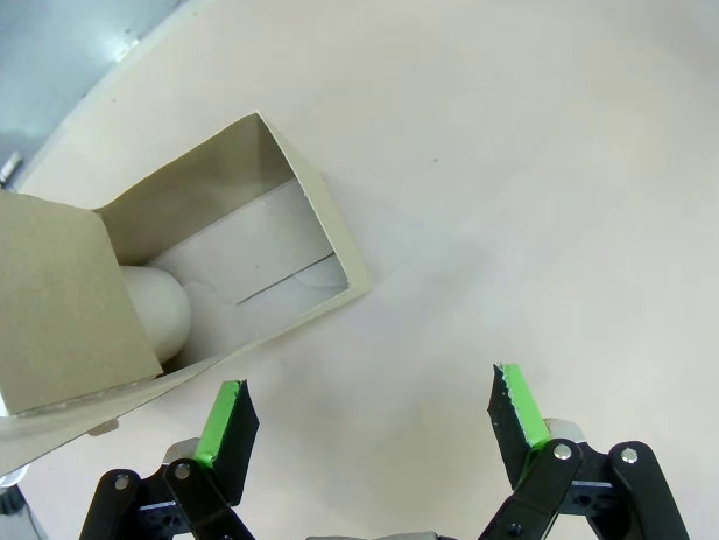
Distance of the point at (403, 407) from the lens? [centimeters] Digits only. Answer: 23.6
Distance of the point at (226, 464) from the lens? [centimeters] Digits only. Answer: 10.4
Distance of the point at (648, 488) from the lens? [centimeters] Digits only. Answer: 7.2
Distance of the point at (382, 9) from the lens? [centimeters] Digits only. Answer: 25.5
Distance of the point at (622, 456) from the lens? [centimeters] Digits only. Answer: 8.4
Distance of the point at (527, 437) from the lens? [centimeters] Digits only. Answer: 9.8
